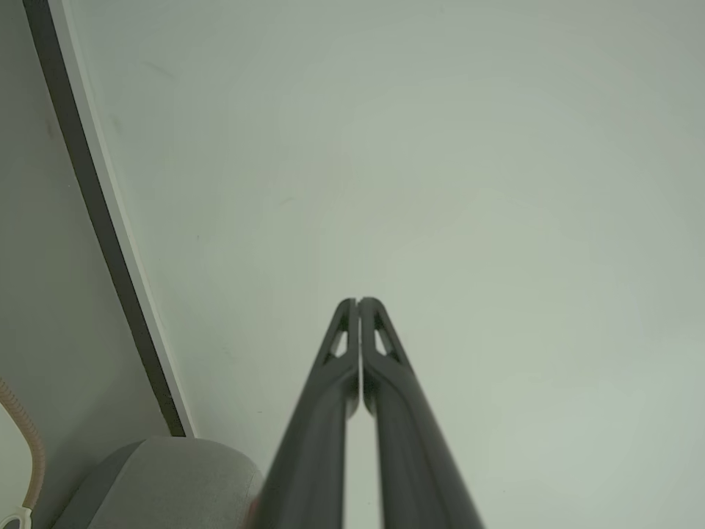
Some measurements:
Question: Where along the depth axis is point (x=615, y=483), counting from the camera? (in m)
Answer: 0.970 metres

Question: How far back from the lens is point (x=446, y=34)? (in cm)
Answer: 52.8 centimetres

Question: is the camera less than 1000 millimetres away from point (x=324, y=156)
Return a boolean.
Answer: True

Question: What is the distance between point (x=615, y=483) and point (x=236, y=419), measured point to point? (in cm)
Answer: 108.5 centimetres

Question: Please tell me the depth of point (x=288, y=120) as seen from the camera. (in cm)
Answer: 58.5 centimetres

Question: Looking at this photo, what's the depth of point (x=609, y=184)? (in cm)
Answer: 61.1 centimetres

